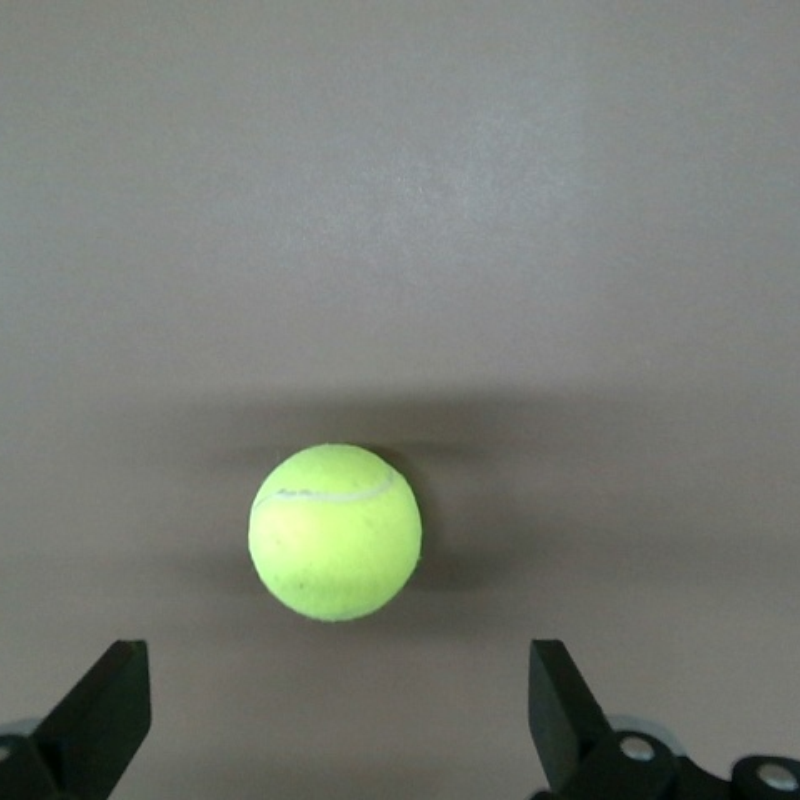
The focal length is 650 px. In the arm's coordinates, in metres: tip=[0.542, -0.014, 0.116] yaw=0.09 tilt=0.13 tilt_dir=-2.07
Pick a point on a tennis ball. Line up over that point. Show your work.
Tennis ball: at (337, 529)
Going straight down, the gripper lands at: (369, 533)
Error right in the image ≈ -0.012 m
Error up in the image ≈ 0.002 m
Image right, in the arm's axes = (cos(yaw), sin(yaw)) = (cos(0.09), sin(0.09)) = (0.996, 0.090)
Image up, in the arm's axes = (-sin(yaw), cos(yaw)) = (-0.090, 0.996)
Move = error right * image right + error up * image up = -0.012 * (0.996, 0.090) + 0.002 * (-0.090, 0.996) = (-0.012, 0.001) m
Goal = tip + move = (0.542, -0.014) + (-0.012, 0.001) = (0.530, -0.013) m
Length of the move = sqrt((-0.012)^2 + 0.001^2) = 0.012 m
Lined up already (within 0.02 m)? 0.012 < 0.02, so yes
